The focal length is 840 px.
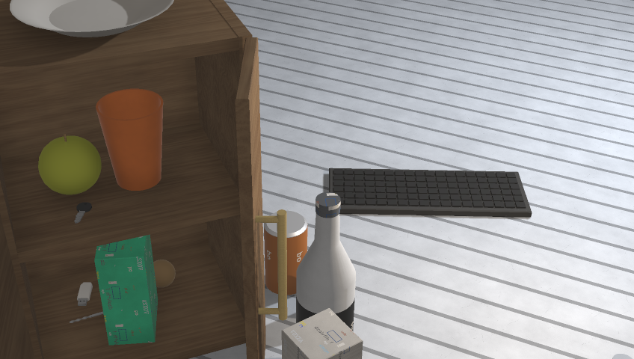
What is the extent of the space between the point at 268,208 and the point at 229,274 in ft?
0.82

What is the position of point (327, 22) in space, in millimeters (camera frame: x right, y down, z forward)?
(28, -408, 2182)

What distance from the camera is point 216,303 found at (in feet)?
4.15

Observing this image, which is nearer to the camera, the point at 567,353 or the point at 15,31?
the point at 15,31

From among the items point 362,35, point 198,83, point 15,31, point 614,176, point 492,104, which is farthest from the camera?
point 362,35

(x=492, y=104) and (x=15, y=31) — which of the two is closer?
(x=15, y=31)

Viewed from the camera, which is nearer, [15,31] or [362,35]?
[15,31]

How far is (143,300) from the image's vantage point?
1149 mm

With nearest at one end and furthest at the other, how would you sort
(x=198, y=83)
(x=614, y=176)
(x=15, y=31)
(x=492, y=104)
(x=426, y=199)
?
(x=15, y=31), (x=198, y=83), (x=426, y=199), (x=614, y=176), (x=492, y=104)

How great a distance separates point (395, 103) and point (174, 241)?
67.4cm

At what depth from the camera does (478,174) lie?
5.140 ft

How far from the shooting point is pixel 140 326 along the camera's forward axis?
117.5cm

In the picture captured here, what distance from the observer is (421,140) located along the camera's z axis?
1.70 meters

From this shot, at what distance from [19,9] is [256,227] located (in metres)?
0.37

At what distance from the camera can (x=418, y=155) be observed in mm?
1650

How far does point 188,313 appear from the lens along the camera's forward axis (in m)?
1.25

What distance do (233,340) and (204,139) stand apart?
293 mm

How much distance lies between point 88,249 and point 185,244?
0.15m

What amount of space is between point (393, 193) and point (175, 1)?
61.8 centimetres

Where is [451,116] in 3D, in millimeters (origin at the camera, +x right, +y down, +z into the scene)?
(285, -134, 1783)

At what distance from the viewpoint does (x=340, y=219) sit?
1.47 metres

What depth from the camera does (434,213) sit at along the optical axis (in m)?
1.48

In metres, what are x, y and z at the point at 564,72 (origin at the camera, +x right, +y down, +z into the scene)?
(0.579, -0.252, 1.965)
